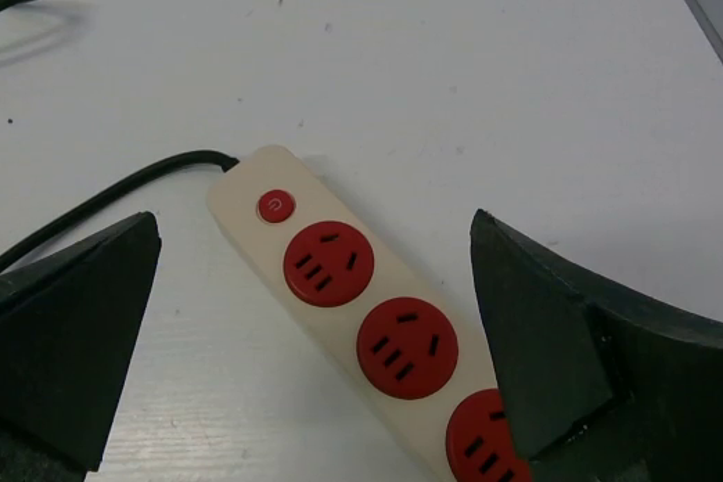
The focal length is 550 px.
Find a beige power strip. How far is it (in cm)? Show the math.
Location: (310, 250)
Edges: (340, 365), (430, 287)
Size in pixels = sqrt((430 - 340)^2 + (365 - 287)^2) = 119 px
Real size ≈ 4.5 cm
Distance = focal length * real size / size in pixels = 550 * 4.5 / 119 = 20.8 cm
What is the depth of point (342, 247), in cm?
22.3
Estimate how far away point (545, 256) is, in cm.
10.9
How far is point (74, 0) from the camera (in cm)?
38.0
